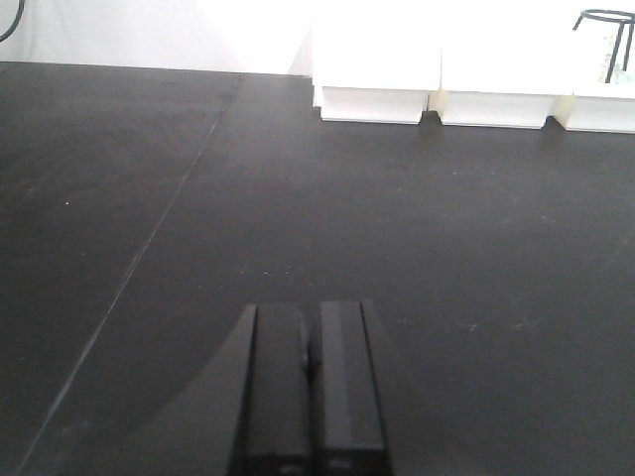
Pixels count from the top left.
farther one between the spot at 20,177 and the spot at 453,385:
The spot at 20,177
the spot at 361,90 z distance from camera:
24.5 inches
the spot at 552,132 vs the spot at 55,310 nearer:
The spot at 55,310
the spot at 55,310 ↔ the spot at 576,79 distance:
23.8 inches
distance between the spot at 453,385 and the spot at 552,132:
18.0 inches
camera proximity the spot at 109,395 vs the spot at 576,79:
The spot at 109,395
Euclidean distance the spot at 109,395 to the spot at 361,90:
18.3 inches
